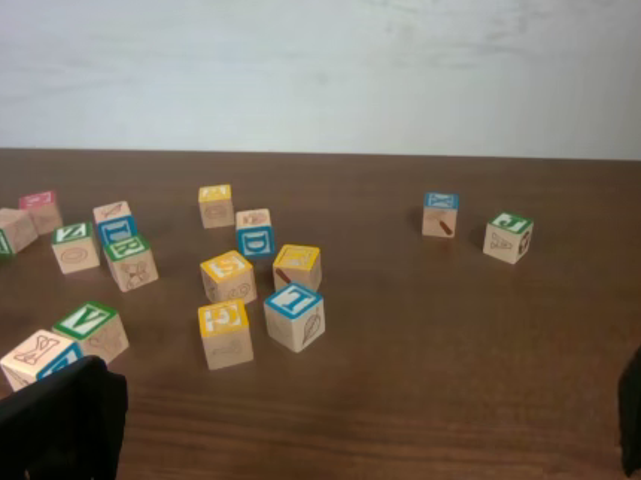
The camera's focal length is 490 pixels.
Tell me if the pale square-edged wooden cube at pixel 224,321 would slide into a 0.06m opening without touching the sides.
yes
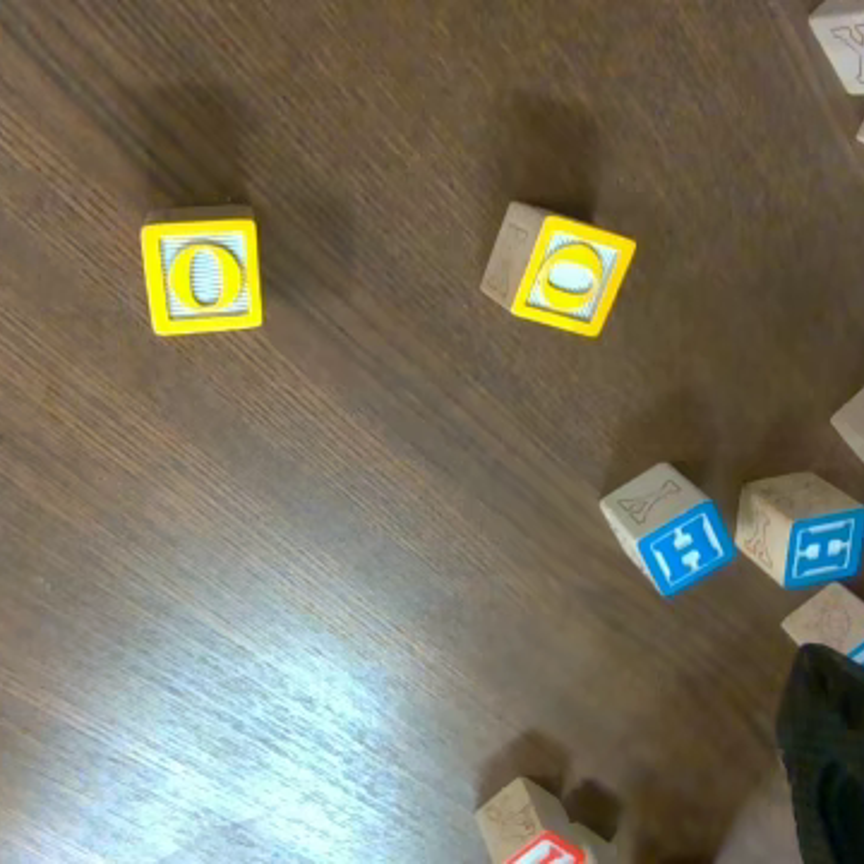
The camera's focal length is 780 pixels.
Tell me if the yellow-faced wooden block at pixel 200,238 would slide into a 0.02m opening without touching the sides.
no
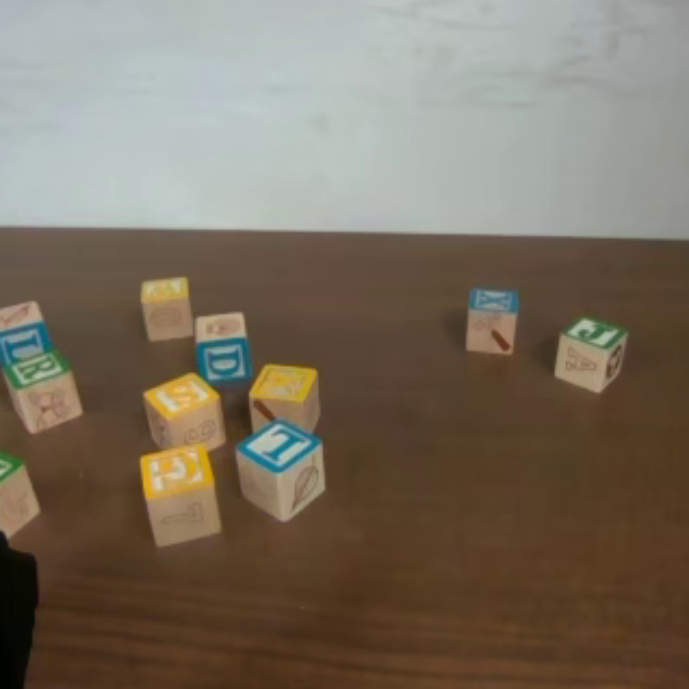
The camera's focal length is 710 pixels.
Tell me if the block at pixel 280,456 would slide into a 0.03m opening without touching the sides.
no
